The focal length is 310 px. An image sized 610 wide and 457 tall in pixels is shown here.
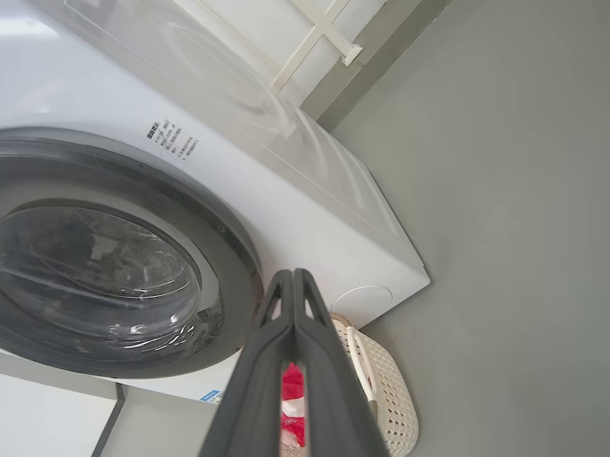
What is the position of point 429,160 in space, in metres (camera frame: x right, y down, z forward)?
(0.268, -0.148, 0.692)

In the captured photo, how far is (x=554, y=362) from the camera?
37.9cm

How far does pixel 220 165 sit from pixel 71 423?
154.5 centimetres

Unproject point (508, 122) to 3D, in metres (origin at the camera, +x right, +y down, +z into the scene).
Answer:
(0.368, -0.194, 0.583)

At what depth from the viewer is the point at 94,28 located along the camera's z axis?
298 millimetres

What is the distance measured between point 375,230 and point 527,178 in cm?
25.4

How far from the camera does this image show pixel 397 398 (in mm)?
446

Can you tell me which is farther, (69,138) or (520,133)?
(520,133)

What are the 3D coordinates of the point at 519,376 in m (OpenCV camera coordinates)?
(0.266, 0.185, 0.399)

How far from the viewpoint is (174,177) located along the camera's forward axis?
339mm

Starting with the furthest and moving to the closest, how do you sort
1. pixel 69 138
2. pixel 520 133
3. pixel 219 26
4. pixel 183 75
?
pixel 219 26 > pixel 520 133 > pixel 183 75 > pixel 69 138

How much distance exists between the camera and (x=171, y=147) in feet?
1.09

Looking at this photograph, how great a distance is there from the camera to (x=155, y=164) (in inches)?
13.38

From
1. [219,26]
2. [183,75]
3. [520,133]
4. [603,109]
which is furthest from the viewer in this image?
[219,26]

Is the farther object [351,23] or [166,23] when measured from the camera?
[351,23]

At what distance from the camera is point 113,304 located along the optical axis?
0.52 metres

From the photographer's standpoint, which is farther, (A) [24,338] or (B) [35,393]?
(B) [35,393]

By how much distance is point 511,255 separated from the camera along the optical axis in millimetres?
475

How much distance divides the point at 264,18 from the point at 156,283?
0.95 meters

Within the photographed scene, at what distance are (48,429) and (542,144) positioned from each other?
1.87 meters

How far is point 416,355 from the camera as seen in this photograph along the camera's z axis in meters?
0.52

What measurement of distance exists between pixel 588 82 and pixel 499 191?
209 mm

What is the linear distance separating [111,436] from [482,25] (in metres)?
2.09
